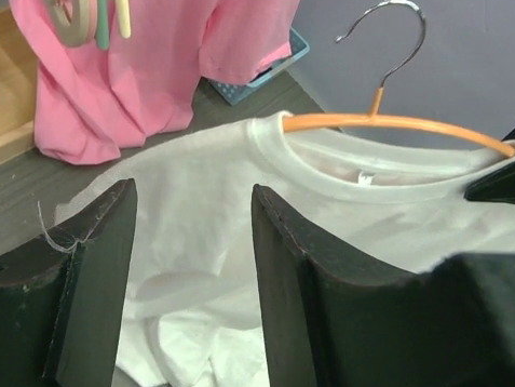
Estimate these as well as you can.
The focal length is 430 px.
The left-right offset of the cloth near (389, 199) with respect to the end effector is 15.4cm to the right.
In the gripper's forward direction, the gap from the tips to the cloth near (389, 199) measures 9.7cm.
